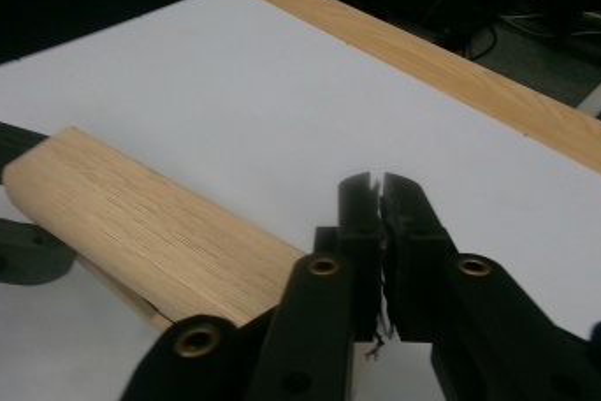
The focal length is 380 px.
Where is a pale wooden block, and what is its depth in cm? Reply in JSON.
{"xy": [202, 264], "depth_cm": 10.7}
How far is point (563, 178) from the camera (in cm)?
28.5
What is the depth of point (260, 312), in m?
0.084
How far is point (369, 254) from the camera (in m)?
0.076
